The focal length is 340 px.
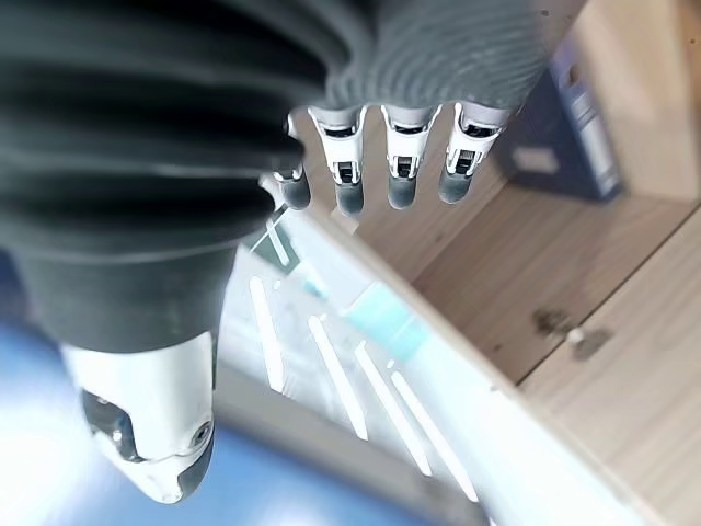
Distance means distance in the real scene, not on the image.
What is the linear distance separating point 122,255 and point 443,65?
0.259ft

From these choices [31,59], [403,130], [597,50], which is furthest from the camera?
[597,50]

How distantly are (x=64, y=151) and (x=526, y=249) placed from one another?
25.53 inches

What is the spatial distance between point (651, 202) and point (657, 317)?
6.99 inches

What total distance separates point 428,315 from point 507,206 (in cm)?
40.6

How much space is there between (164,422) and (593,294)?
22.02 inches

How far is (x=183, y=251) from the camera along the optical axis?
6.6cm

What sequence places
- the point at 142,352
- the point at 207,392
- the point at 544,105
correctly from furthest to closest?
1. the point at 544,105
2. the point at 207,392
3. the point at 142,352

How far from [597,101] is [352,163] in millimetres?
496

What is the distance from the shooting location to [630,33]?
37.5 centimetres

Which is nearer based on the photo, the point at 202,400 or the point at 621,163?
the point at 202,400

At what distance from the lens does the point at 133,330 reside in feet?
0.237

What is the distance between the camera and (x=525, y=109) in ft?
1.786

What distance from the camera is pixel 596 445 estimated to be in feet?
1.359

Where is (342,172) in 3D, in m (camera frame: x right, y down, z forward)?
(0.005, -0.053, 0.172)

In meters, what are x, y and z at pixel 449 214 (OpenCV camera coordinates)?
(0.241, -0.135, 0.713)

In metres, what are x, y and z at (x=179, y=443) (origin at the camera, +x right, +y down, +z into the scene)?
(-0.039, 0.042, 0.089)

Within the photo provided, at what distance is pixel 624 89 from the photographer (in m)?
0.436

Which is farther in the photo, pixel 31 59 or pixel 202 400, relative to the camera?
pixel 202 400

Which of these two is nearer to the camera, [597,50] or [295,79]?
[295,79]

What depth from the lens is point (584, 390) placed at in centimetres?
44.0

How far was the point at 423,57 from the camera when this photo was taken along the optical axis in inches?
2.96

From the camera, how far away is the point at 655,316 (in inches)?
16.87
